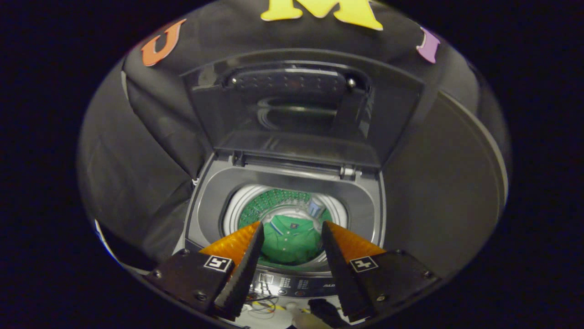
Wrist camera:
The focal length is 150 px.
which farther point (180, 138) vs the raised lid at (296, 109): Point (180, 138)
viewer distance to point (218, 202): 10.0 in
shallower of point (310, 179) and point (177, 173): Point (310, 179)
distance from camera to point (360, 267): 2.4 in
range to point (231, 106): 7.9 in
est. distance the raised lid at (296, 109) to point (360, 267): 8.4 in
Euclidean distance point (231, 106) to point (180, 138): 27.6 in
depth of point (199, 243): 7.1 in
